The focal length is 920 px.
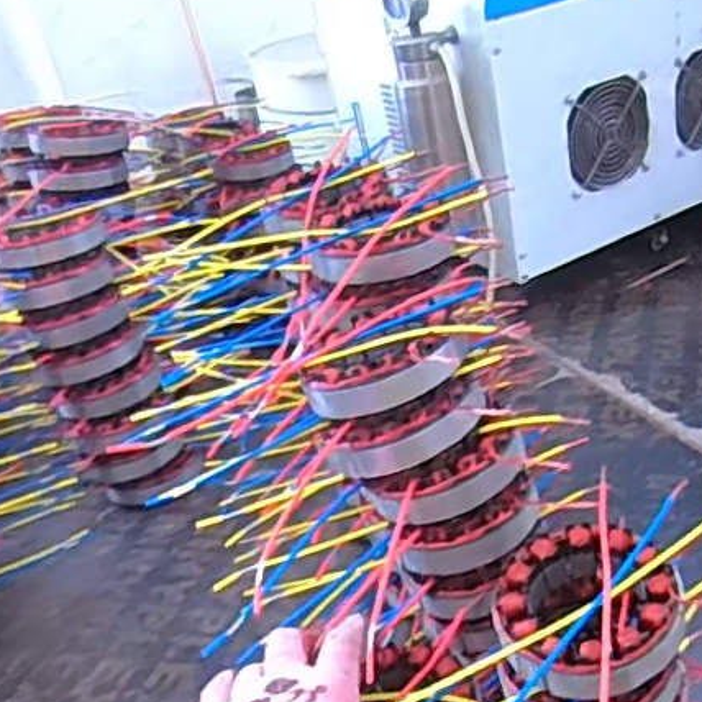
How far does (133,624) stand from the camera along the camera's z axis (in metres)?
0.70

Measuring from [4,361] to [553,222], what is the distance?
0.54 meters

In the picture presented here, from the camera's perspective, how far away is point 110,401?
78.6 centimetres

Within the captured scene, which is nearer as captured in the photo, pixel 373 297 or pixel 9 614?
pixel 373 297

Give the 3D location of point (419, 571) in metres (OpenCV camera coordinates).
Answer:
(0.038, 0.120, 0.500)

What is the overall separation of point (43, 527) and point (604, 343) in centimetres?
54.4

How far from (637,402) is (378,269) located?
1.262 feet

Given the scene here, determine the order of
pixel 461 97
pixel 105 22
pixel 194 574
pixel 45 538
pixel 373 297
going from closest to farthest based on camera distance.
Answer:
1. pixel 373 297
2. pixel 194 574
3. pixel 45 538
4. pixel 461 97
5. pixel 105 22

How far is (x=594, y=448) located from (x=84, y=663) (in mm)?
421

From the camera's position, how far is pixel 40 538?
0.82 m

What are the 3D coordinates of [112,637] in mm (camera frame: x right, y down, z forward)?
(-170, 208, 698)

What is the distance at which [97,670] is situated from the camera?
0.67 metres

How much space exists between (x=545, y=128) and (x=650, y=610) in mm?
631

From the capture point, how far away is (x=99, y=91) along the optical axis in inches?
62.59

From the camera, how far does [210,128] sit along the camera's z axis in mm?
1013

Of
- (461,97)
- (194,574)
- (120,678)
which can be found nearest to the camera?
(120,678)

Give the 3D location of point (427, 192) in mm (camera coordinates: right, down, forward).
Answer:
(46, -93, 544)

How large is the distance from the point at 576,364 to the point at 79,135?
1.671 feet

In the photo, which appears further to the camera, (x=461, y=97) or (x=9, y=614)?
(x=461, y=97)

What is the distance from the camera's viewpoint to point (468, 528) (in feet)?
1.56

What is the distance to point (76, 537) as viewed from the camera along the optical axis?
2.550 feet

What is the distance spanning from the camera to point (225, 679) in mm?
468

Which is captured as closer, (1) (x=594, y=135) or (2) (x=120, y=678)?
(2) (x=120, y=678)
